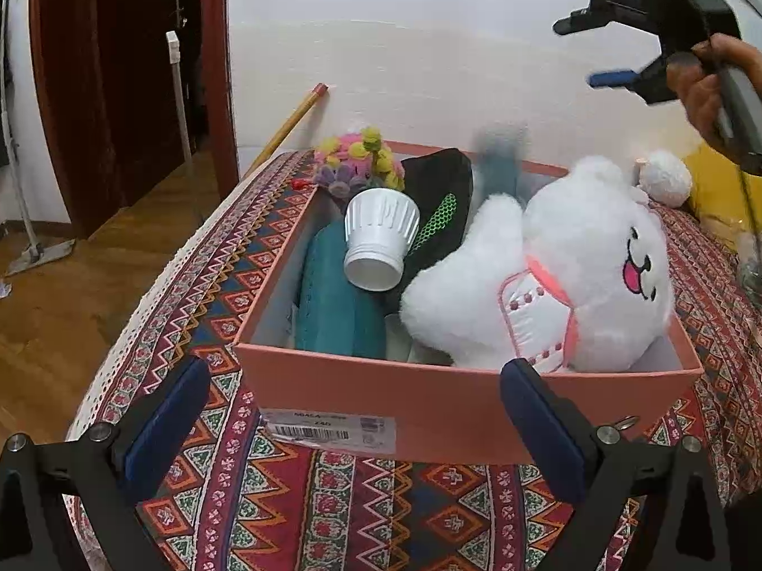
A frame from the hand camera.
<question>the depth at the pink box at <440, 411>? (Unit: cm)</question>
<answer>Depth: 17 cm.</answer>
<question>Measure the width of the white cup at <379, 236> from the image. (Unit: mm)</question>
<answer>About 49 mm.</answer>
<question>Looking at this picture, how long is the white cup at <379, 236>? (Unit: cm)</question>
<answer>It's about 8 cm long.</answer>
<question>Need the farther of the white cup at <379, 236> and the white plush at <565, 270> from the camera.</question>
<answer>The white cup is the more distant one.</answer>
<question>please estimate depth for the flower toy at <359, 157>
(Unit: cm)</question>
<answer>The depth is 26 cm.</answer>
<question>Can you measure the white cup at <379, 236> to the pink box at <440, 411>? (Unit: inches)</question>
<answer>~5 in</answer>
